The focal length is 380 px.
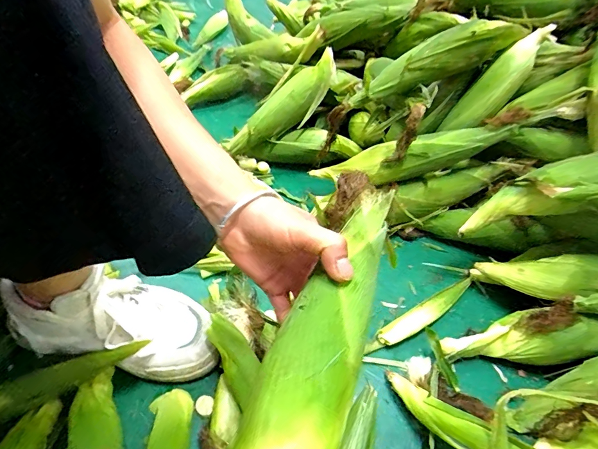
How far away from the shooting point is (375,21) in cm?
74.2

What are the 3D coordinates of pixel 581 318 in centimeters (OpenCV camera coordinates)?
(33.9, 11.3, 45.8)

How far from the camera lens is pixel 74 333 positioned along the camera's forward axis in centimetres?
39.4

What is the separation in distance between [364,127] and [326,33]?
232 mm

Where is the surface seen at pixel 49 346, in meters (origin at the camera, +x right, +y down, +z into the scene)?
(-0.275, 0.134, 0.421)

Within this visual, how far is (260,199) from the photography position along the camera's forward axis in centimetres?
30.7

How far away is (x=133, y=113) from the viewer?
0.178 meters

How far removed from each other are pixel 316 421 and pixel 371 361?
0.259 m

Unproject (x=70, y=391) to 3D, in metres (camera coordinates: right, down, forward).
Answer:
(-0.241, 0.176, 0.403)

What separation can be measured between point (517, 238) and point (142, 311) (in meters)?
0.550

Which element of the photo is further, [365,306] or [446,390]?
[446,390]

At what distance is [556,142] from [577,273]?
0.209 meters

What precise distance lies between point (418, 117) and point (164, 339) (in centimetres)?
44.5

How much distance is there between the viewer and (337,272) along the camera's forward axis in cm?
27.7

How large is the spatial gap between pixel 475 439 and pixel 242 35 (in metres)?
0.919

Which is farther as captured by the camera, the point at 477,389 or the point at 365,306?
the point at 477,389

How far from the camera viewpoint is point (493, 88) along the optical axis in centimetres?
59.8

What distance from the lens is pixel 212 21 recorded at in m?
1.319

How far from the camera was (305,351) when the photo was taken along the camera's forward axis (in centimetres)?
26.1

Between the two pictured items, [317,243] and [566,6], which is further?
[566,6]

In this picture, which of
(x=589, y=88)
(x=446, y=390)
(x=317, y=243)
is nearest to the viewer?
(x=317, y=243)

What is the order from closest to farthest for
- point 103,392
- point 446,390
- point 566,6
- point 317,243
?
point 317,243 < point 103,392 < point 446,390 < point 566,6

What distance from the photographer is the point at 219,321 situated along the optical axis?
42.6cm
